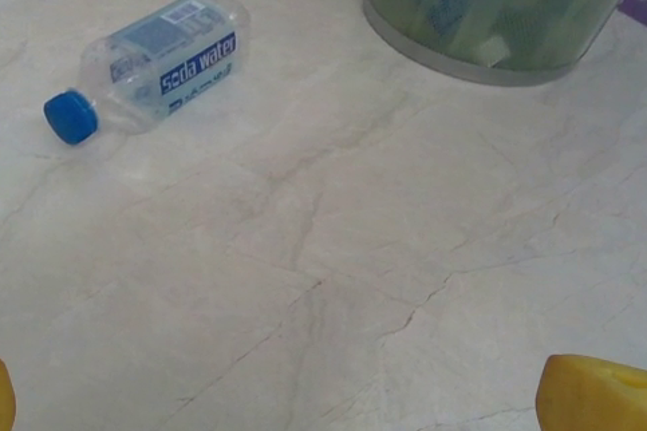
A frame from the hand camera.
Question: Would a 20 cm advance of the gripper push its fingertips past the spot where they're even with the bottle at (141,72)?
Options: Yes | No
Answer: No

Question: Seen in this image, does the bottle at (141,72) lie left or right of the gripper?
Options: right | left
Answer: left

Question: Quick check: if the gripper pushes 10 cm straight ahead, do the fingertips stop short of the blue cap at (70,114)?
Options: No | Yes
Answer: Yes

